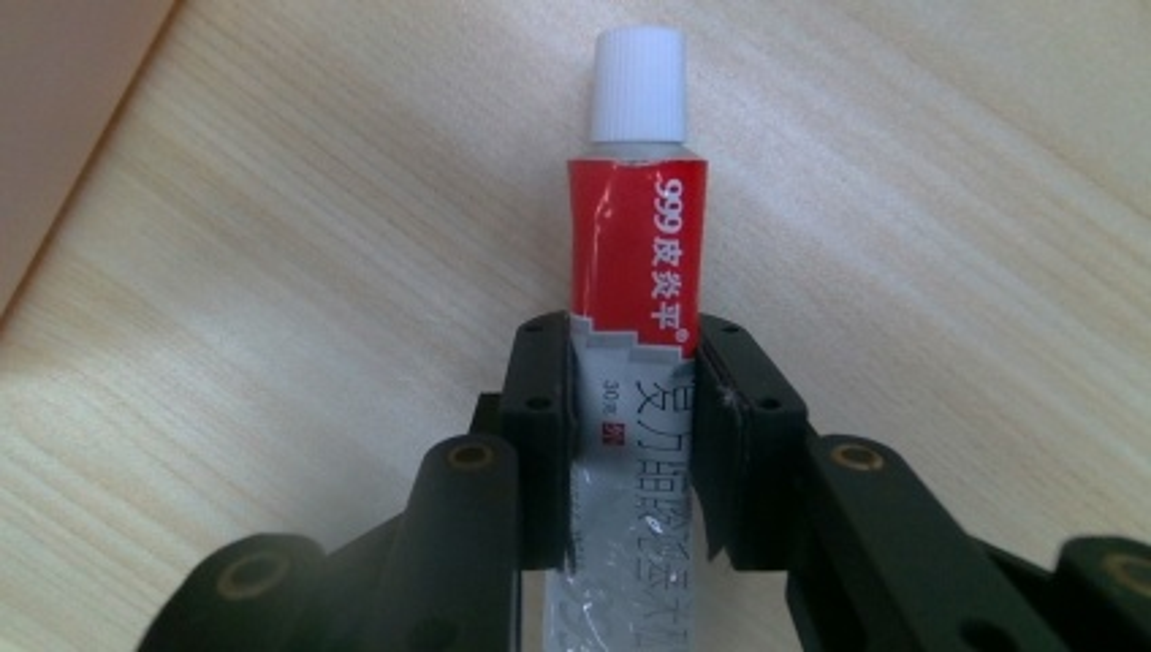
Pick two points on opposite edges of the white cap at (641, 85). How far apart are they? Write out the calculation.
Real size ≈ 1.1 cm
Opposite edges: (595, 85), (682, 85)
Apparent size = 682 − 595 = 87 px
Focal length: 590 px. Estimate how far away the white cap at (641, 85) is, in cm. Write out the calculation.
Depth = focal length × real size / apparent size = 590 × 1.1 / 87 = 7.5 cm
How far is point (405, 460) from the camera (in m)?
0.115
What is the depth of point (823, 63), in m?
0.097
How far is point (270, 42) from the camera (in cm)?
9.9
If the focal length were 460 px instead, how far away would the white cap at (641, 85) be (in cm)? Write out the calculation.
Depth = focal length × real size / apparent size = 460 × 1.1 / 87 = 5.8 cm
